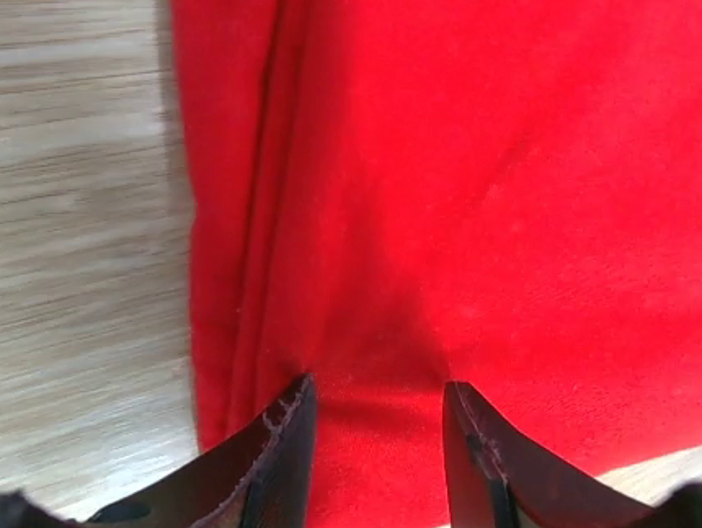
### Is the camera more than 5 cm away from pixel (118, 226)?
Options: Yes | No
Yes

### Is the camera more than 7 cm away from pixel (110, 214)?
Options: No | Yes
Yes

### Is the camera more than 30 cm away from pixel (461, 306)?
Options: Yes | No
No

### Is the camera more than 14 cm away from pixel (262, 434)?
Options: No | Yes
No

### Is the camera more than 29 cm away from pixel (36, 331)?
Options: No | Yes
No

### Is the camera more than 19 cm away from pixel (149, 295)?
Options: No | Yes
No

